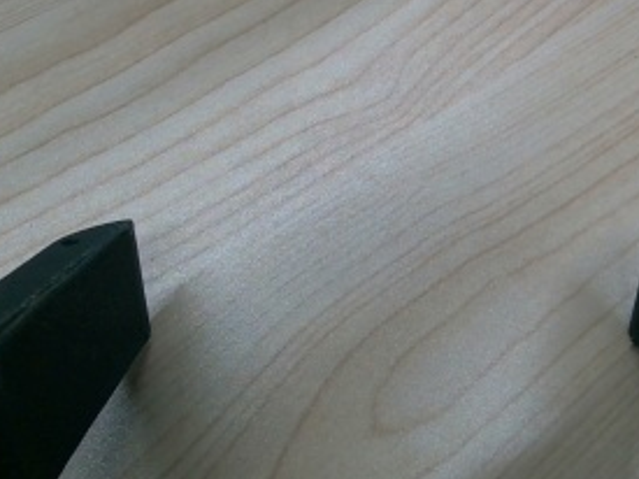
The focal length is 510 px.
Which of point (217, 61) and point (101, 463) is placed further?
point (217, 61)

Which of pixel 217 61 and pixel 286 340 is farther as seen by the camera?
pixel 217 61

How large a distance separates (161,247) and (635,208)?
0.071 meters

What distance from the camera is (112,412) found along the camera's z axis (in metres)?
0.065

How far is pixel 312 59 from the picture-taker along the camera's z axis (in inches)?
3.47

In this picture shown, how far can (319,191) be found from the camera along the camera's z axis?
0.253ft

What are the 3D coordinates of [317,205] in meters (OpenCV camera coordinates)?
(0.000, -0.005, 0.076)

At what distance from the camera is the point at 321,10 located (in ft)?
0.305

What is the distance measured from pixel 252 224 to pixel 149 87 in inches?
1.27

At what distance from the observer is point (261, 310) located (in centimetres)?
7.0

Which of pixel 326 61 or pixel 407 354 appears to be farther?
pixel 326 61

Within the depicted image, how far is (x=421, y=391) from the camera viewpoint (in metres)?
0.065

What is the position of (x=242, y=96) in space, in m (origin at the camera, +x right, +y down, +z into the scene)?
(-0.013, -0.024, 0.085)

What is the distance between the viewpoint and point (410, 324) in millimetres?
68

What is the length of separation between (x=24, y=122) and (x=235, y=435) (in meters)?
0.062

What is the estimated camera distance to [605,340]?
66mm

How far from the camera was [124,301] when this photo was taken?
58mm

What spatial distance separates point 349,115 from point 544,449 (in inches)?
2.22

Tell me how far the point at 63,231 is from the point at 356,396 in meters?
0.049

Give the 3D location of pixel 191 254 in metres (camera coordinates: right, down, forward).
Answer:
(-0.018, 0.002, 0.074)

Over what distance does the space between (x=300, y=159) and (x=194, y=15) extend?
0.038 m
